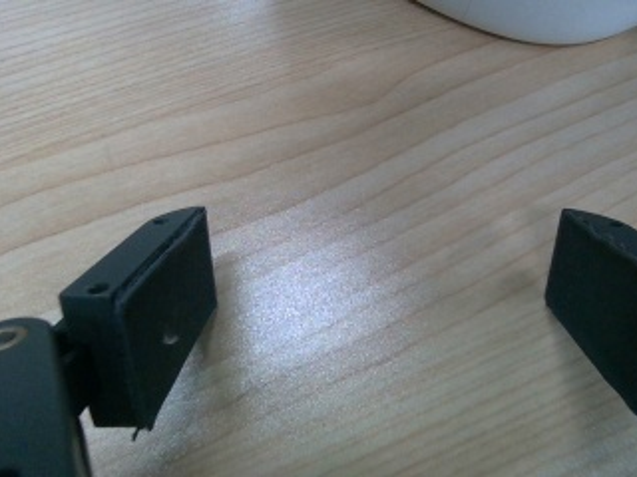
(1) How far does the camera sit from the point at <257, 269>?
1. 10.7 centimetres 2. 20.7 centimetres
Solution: 1.
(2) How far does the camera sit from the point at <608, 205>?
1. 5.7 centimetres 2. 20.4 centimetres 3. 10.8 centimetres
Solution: 3.
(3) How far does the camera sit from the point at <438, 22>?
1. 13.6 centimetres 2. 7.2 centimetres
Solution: 1.
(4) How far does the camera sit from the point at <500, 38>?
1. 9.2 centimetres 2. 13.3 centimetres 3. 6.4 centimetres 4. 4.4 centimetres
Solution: 2.
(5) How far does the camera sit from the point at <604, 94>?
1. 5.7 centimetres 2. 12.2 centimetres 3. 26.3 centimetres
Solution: 2.
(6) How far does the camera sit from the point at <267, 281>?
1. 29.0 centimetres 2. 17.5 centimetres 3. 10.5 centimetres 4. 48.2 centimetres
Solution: 3.
